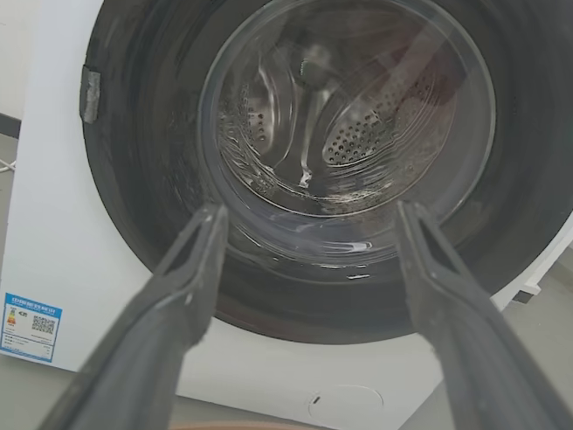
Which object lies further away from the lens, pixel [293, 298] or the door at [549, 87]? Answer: pixel [293, 298]
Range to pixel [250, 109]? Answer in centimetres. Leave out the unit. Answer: 46.8
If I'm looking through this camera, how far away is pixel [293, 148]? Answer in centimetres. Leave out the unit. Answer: 49.7
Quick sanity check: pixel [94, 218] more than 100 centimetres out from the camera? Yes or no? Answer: No.
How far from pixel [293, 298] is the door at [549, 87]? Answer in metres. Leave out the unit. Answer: 0.347
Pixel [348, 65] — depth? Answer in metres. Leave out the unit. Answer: 0.439
